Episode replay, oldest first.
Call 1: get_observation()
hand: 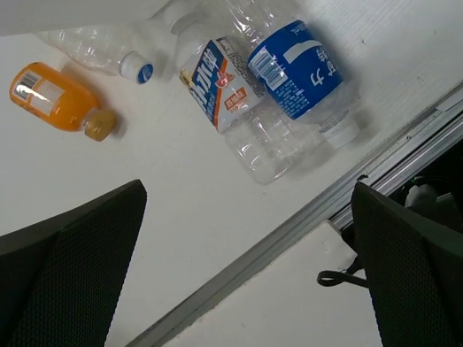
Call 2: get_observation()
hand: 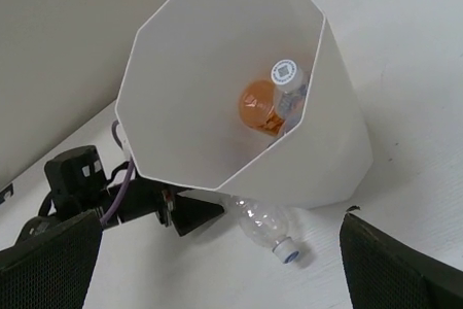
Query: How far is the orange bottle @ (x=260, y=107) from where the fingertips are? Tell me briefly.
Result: Close to 387mm.
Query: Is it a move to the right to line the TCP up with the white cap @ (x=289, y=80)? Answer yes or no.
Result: Yes.
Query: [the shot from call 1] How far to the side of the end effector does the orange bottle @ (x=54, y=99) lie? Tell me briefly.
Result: About 249mm left.
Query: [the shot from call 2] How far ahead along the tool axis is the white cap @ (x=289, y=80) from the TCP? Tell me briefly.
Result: Around 260mm forward.
